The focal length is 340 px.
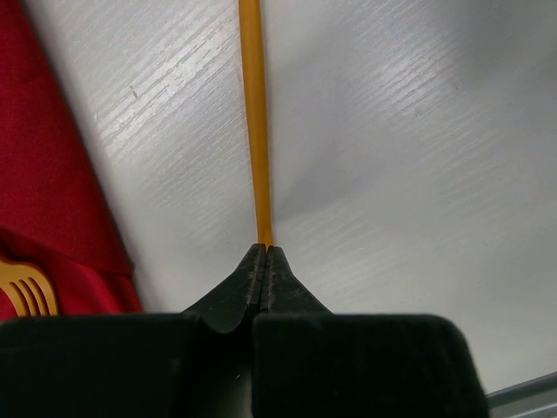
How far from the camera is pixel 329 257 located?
0.577 feet

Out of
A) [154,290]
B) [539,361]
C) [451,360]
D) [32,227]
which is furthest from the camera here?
[539,361]

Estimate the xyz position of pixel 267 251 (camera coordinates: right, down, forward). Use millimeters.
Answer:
(-6, 16, 150)

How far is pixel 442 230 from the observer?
0.543 feet

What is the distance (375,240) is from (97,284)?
139 mm

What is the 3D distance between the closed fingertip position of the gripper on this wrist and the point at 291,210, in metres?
0.024

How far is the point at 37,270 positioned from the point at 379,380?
0.627 feet

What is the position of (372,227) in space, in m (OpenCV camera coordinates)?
(0.044, 0.007, 0.166)

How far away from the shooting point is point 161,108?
0.452ft

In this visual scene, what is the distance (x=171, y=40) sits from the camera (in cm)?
12.4

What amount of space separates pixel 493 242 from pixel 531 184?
3.3cm

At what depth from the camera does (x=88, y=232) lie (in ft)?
0.496

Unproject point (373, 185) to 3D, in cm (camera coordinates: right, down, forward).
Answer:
(4.2, -1.3, 15.4)

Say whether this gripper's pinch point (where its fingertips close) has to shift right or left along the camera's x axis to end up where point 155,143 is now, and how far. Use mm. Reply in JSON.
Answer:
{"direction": "left", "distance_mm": 48}

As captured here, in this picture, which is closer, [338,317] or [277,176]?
[338,317]

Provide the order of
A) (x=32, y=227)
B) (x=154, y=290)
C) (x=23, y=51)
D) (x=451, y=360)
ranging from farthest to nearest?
(x=154, y=290) > (x=32, y=227) > (x=23, y=51) > (x=451, y=360)

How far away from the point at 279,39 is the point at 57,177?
0.103 metres

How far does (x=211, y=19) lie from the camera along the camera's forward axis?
120mm

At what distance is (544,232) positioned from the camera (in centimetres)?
16.5

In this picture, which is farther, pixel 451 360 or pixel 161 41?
pixel 161 41

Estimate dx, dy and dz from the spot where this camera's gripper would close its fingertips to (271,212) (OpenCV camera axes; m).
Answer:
(0.002, -0.017, 0.014)

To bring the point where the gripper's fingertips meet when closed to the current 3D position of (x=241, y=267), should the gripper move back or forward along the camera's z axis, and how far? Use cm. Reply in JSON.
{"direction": "back", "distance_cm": 3.7}

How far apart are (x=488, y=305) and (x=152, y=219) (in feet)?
0.619

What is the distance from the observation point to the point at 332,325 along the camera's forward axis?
0.109ft

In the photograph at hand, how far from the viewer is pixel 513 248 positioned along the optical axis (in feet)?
0.559

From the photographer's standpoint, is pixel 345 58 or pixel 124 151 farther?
pixel 124 151

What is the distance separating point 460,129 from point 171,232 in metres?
0.140
